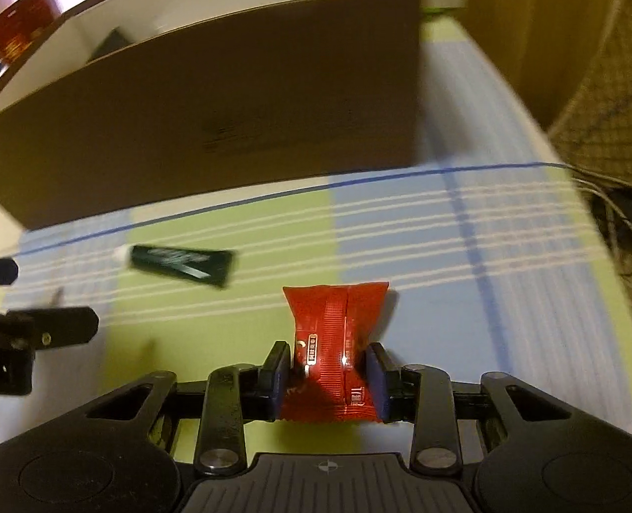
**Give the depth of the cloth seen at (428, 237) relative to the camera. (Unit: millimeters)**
199 mm

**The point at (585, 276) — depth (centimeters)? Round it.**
17 cm

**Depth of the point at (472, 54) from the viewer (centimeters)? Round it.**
28 cm

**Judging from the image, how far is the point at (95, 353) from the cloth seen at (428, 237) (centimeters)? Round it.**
21 cm

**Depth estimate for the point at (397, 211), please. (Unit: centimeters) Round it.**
21 cm

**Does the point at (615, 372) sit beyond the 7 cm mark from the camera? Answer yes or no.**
Yes

